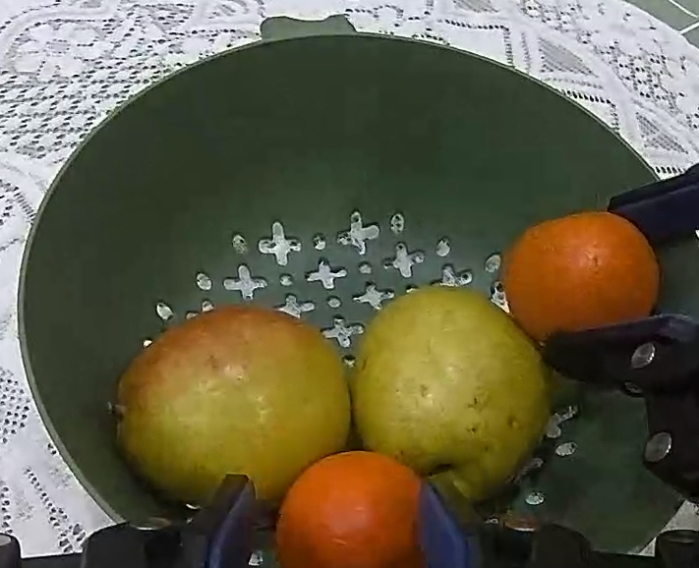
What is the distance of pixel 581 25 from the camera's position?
0.423 m

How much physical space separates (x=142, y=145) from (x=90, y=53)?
0.175 meters

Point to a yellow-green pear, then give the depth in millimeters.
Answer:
[446,383], 201 millimeters

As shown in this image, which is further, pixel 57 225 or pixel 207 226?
pixel 207 226

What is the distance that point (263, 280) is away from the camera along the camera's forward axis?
288 mm

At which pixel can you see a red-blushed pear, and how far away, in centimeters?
(235,398), 19.4 centimeters

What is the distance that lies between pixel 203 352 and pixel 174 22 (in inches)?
10.17

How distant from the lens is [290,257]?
0.962ft

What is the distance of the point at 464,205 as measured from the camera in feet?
0.939

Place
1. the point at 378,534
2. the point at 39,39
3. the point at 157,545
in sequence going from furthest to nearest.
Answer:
the point at 39,39, the point at 378,534, the point at 157,545

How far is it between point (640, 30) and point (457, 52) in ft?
0.802

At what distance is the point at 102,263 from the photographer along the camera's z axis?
220 millimetres

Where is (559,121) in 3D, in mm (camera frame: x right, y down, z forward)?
(74, -58, 247)

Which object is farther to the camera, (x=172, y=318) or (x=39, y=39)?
(x=39, y=39)

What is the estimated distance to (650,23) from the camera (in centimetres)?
43.7

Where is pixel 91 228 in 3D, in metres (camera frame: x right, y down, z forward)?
(-0.079, -0.018, 0.215)

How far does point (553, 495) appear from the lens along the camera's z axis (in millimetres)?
220

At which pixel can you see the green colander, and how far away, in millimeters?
[176,216], 253 millimeters

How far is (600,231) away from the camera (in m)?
0.205
